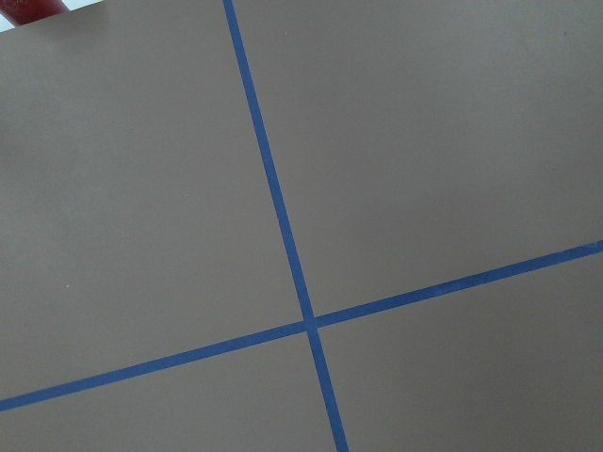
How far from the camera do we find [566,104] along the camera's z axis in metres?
0.421

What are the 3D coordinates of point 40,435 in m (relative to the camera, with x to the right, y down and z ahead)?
(-0.241, 0.191, 0.401)

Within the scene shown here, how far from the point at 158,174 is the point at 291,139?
0.138m

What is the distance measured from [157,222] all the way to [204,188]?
57 millimetres

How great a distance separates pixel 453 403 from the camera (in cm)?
37.7

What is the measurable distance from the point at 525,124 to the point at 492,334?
20.2 cm

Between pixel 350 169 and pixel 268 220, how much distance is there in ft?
0.307

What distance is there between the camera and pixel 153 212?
43.4 centimetres

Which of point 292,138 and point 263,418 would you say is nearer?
point 263,418

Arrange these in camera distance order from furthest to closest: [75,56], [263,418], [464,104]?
[75,56] > [464,104] > [263,418]

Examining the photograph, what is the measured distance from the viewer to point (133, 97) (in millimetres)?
461

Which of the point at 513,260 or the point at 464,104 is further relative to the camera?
the point at 464,104

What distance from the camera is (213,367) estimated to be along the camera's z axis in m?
0.400

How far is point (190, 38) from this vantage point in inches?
18.48

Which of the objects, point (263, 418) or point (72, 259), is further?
point (72, 259)

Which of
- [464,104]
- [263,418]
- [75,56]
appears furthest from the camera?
[75,56]

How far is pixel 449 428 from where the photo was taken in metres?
0.374

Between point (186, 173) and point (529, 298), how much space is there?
0.343m

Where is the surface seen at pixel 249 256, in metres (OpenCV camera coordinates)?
(-0.050, 0.027, 0.418)

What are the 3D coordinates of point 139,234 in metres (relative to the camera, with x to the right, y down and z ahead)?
(-0.159, 0.006, 0.431)

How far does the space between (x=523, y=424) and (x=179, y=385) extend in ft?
0.989

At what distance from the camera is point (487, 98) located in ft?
1.405

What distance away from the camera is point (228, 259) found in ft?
1.374
